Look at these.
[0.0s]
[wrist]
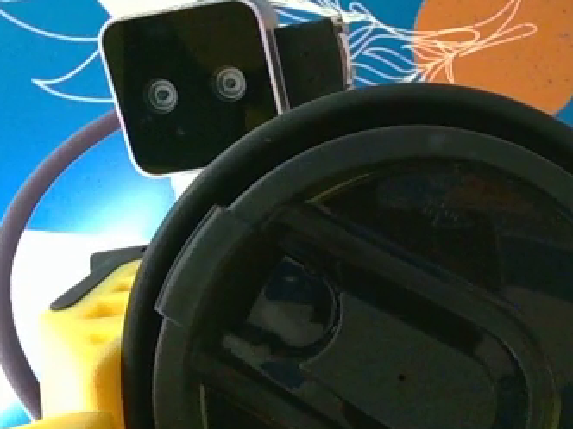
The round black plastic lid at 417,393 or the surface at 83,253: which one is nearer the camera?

the round black plastic lid at 417,393

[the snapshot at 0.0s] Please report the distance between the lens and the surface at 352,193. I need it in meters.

0.091 m

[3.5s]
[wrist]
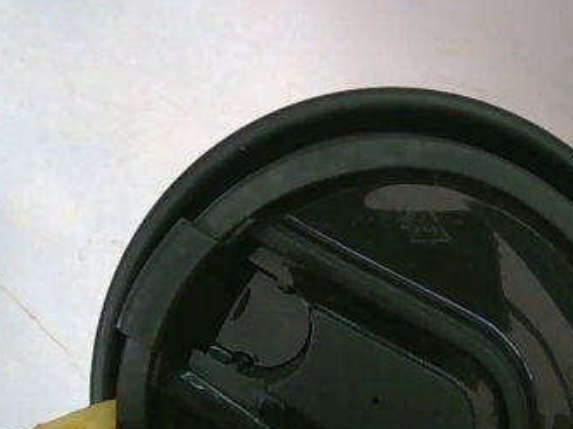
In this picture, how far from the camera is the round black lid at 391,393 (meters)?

0.086 m

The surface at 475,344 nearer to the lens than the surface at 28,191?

yes

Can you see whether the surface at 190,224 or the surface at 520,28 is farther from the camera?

the surface at 520,28

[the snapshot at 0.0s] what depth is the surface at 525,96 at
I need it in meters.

0.595 m

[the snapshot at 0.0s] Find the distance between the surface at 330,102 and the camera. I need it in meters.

0.096 m

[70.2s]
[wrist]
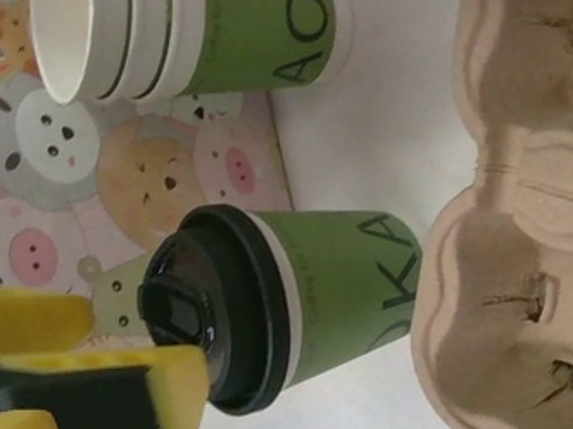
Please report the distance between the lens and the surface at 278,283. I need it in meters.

0.261 m

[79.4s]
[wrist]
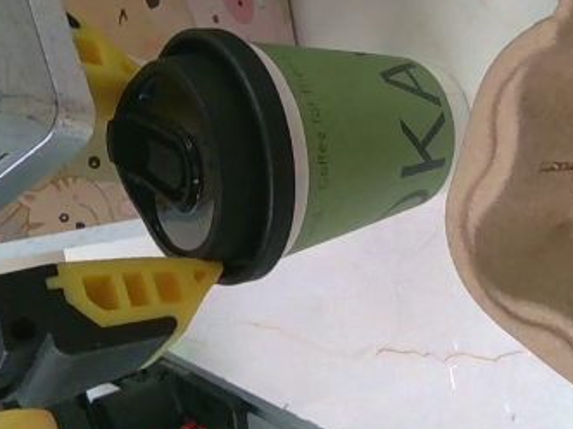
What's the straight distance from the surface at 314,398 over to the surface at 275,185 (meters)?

0.242 m

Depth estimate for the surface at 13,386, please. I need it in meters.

0.192 m

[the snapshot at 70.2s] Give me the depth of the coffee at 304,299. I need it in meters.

0.269 m

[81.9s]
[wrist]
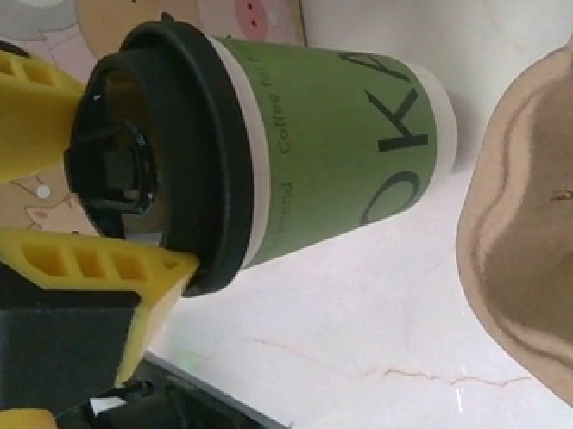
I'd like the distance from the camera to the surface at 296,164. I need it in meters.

0.210 m

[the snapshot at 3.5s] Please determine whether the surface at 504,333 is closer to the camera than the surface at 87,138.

yes

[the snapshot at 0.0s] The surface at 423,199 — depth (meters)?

0.089 m

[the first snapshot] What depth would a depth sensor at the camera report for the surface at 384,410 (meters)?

0.089 m

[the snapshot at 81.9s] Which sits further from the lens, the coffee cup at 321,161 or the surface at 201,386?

the surface at 201,386

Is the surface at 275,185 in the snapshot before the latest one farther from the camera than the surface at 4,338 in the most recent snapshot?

yes

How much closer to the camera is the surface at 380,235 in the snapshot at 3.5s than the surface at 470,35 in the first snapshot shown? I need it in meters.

0.493 m

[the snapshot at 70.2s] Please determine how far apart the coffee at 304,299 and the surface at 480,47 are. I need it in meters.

0.117 m

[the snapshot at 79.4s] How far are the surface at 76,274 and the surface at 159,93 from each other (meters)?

0.069 m

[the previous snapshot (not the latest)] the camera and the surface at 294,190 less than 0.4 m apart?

yes

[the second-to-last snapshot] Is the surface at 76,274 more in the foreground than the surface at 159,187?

yes

